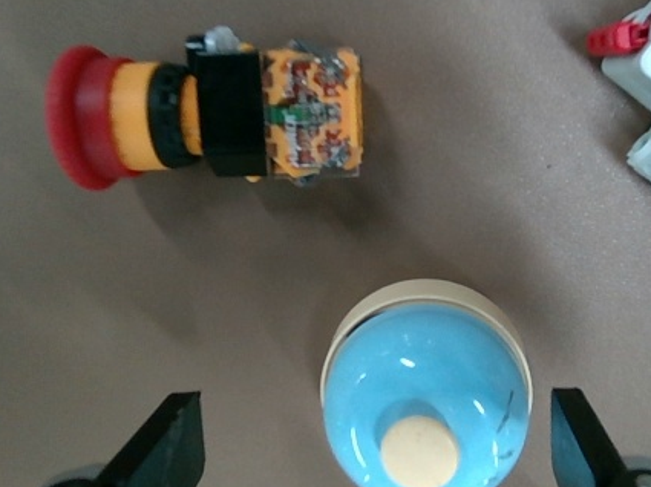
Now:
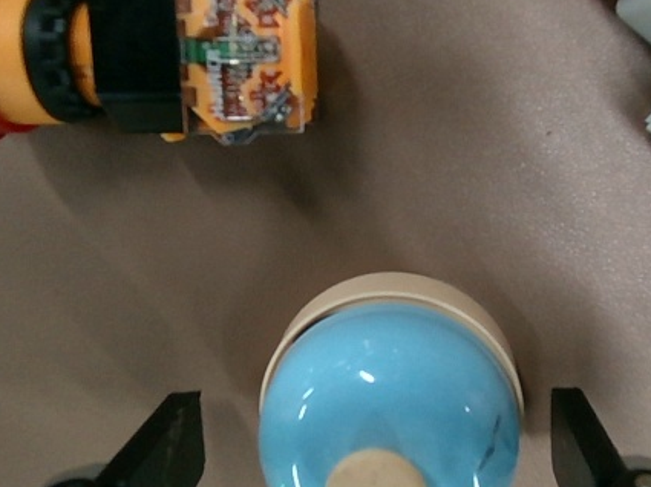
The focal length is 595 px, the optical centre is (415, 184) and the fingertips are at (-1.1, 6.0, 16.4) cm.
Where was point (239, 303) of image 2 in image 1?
[301, 306]
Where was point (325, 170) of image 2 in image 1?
[370, 200]
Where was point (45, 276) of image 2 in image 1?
[146, 287]
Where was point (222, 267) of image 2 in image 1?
[288, 277]
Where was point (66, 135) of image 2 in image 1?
[165, 177]
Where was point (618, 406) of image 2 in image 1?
[608, 385]
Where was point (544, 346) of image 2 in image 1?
[547, 335]
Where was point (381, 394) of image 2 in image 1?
[419, 376]
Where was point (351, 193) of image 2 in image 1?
[391, 217]
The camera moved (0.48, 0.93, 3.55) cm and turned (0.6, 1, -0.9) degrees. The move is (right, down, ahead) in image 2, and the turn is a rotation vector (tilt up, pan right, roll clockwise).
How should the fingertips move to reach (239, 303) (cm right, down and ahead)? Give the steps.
Same point in image 1: (301, 306)
Lens distortion: small
Corrected for the turn = (301, 306) rotated by (-0.6, -1, 0.9) degrees = (288, 311)
Parallax in x = 288 - 239 = 49 px
Pixels from centre = 288 - 415 = -127 px
Depth = (focal length × move right - pixels from centre × move ahead) / parallax = (595 × 0.48 - (-127) × 3.55) / 49 = (285.6 - (-450.85)) / 49 = 736.45 / 49 = 15.0 cm
Right of the camera = (x - centre x) × depth / focal length = (239 - 415) × 15.0 / 595 = -4.4 cm
Down from the camera = (y - centre y) × depth / focal length = (303 - 184) × 15.0 / 595 = 3.0 cm
Offset = (right, down, depth) - fingertips = (-4.4, 3.0, 15.0) - (-1.1, 6.0, 16.4) = (-3.3, -3.0, -1.4) cm
Would closing now pinch that exact spot? no
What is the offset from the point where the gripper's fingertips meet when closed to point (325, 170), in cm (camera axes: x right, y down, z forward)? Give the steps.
Same point in image 1: (370, 200)
Lens distortion: small
Corrected for the turn = (370, 200) rotated by (-0.6, -1, 0.9) degrees = (359, 205)
Parallax in y = 205 - 170 = 35 px
Pixels from centre = 205 - 184 = 21 px
Depth = (focal length × move down - pixels from centre × move ahead) / parallax = (595 × 0.93 - 21 × 3.55) / 35 = (553.35 - 74.55) / 35 = 478.8 / 35 = 13.7 cm
Right of the camera = (x - centre x) × depth / focal length = (325 - 415) × 13.7 / 595 = -2.1 cm
Down from the camera = (y - centre y) × depth / focal length = (170 - 184) × 13.7 / 595 = -0.3 cm
Offset = (right, down, depth) - fingertips = (-2.1, -0.3, 13.7) - (-1.1, 6.0, 16.4) = (-1.0, -6.3, -2.7) cm
Would closing now pinch that exact spot? no
